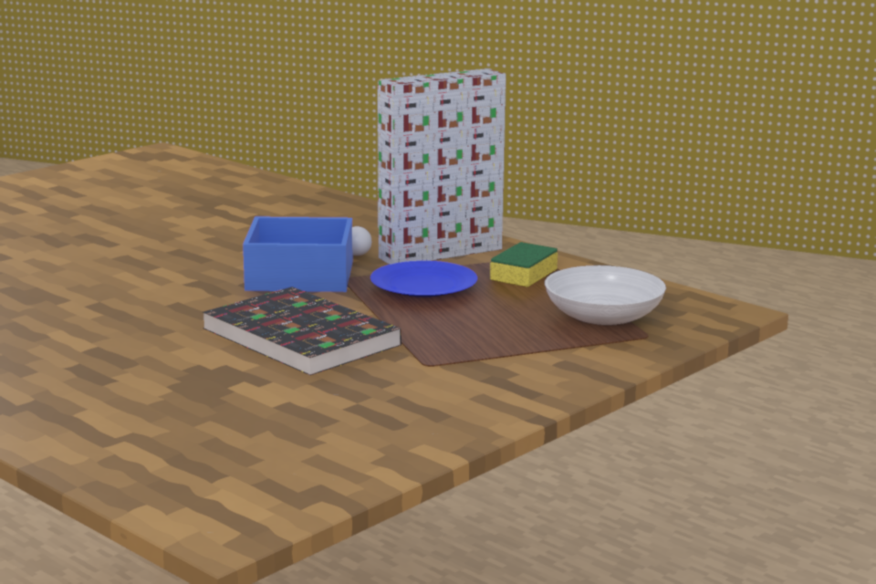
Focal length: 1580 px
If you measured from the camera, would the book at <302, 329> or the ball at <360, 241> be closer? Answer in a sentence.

The book is closer to the camera.

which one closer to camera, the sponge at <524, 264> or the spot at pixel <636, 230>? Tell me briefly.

The sponge at <524, 264>, it seems.

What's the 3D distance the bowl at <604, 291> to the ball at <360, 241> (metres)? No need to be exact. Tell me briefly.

Straight line: 0.4 m.

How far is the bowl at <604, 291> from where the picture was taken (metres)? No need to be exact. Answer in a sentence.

The depth is 2.5 m.

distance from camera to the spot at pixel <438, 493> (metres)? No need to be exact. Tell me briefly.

1.9 m.

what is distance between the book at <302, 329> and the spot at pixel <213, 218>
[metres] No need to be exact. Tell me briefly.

Looks like 0.7 m.

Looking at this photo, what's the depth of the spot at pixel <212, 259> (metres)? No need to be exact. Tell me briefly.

2.7 m or so.

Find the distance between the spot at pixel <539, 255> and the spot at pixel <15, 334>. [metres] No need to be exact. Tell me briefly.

Best guess: 0.8 m.

